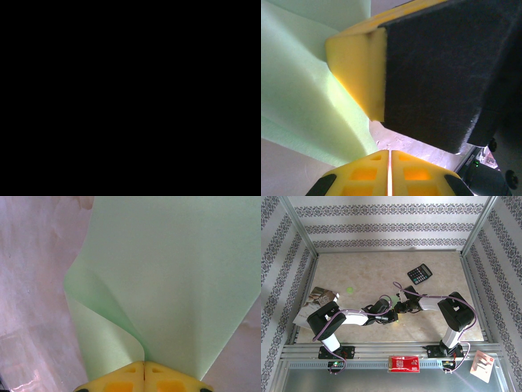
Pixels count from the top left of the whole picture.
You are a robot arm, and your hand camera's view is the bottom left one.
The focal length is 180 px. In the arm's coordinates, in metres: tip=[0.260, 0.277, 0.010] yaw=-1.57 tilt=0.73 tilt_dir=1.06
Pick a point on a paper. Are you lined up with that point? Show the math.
Paper: pixel (187, 276)
Spot straight below the gripper: (145, 369)
Gap right in the image ≈ 0.023 m
Gap up in the image ≈ 0.049 m
Image right, in the arm's axes = (cos(yaw), sin(yaw)) = (cos(-1.57), sin(-1.57)) = (0.001, -1.000)
Image up, in the arm's axes = (-sin(yaw), cos(yaw)) = (1.000, 0.001)
Move = gap right × image right + gap up × image up = 0.023 × (0.001, -1.000) + 0.049 × (1.000, 0.001) = (0.049, -0.023) m
Goal = tip + move = (0.260, 0.277) + (0.049, -0.023) = (0.309, 0.254) m
Distance to move = √(0.049² + (-0.023)²) = 0.054 m
Lined up (within 0.02 m)? 0.054 ≥ 0.02, so no
